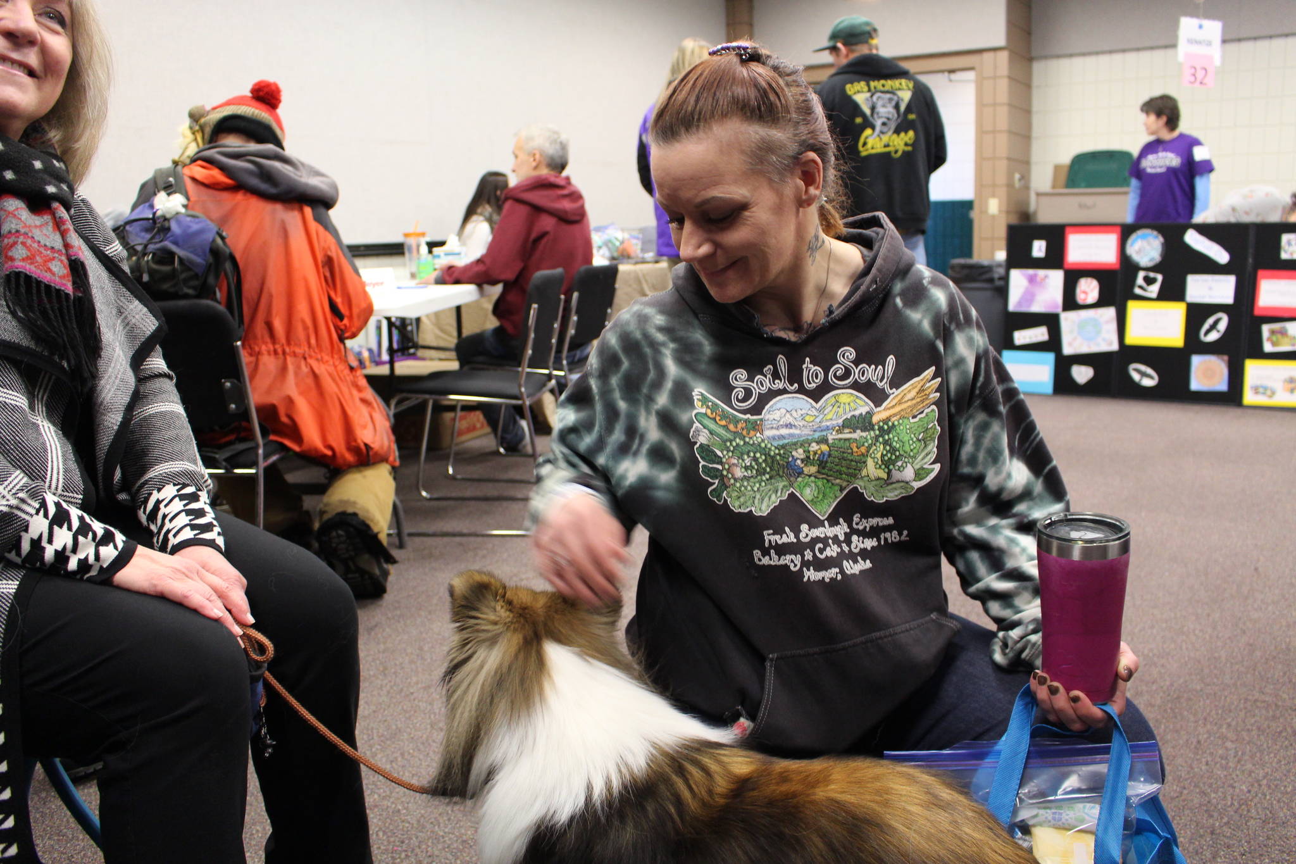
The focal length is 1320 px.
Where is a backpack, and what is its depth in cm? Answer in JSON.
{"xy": [179, 250], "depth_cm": 256.4}
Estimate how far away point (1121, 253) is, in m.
5.16
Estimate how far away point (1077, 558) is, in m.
1.33
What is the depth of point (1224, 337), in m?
5.00
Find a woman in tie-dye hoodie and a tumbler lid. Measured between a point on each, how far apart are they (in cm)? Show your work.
Woman in tie-dye hoodie: at (801, 455), depth ≈ 154.8 cm
Tumbler lid: at (1084, 537), depth ≈ 134.4 cm
Difference across the image ≈ 27.6 cm
Depth difference = 154.8 − 134.4 = 20.4 cm
Total distance = √(difference across the image² + depth difference²) = √(27.6² + 20.4²) = 34.3 cm
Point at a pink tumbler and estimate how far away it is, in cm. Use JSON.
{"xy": [1083, 599], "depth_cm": 134.9}
